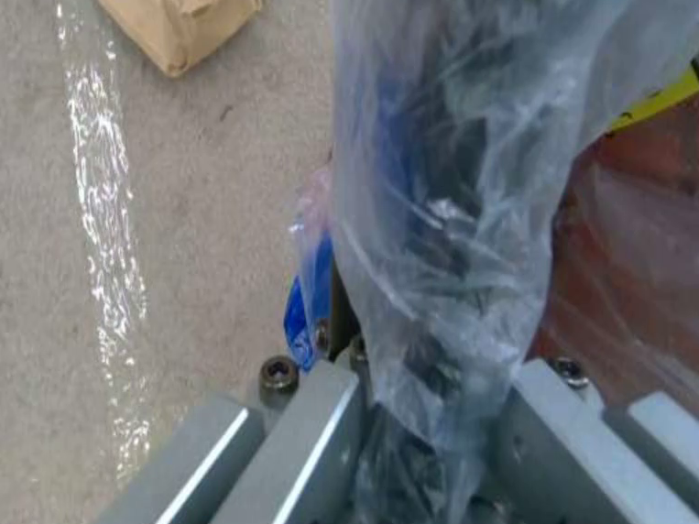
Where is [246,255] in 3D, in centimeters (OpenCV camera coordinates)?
(-9.5, -0.5, 41.6)

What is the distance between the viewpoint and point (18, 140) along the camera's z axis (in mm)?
362

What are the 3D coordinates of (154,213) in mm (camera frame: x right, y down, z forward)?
(-171, -32, 392)

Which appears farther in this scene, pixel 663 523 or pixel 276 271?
pixel 276 271

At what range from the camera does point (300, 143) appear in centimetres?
42.3

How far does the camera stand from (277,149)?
0.417m

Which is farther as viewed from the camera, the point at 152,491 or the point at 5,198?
the point at 5,198

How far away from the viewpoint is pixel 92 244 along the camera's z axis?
0.381m

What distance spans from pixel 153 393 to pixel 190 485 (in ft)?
1.204

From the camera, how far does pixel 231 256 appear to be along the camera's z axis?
0.412 meters

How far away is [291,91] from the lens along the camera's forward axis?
41.7 centimetres

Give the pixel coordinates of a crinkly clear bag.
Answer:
[459,183]

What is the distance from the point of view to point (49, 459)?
0.382 meters

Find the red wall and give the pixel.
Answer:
(669, 227)

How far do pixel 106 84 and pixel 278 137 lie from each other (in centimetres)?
14.9

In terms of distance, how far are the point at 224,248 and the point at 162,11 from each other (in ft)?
0.513

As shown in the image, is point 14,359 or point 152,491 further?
point 14,359

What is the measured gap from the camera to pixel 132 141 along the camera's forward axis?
0.384 metres

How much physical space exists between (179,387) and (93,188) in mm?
149
